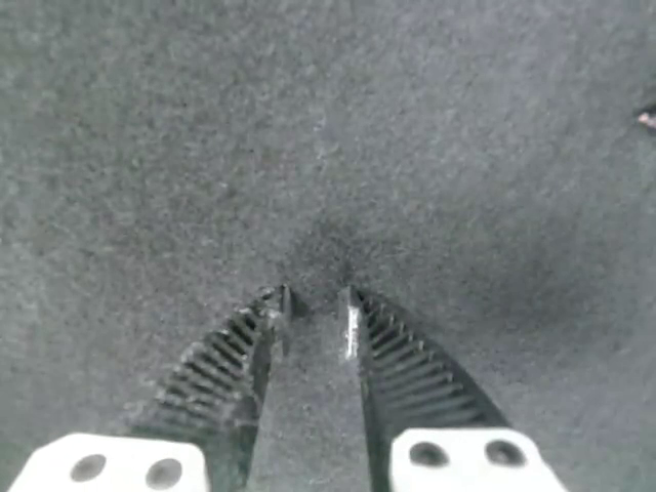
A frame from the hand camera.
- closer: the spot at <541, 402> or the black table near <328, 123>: The black table near <328, 123>.
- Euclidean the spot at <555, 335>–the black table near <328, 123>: 8 centimeters.
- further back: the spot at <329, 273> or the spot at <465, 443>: The spot at <329, 273>.
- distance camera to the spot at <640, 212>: 10 centimeters.
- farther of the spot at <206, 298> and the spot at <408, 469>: The spot at <206, 298>.
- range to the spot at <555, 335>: 12 centimeters.
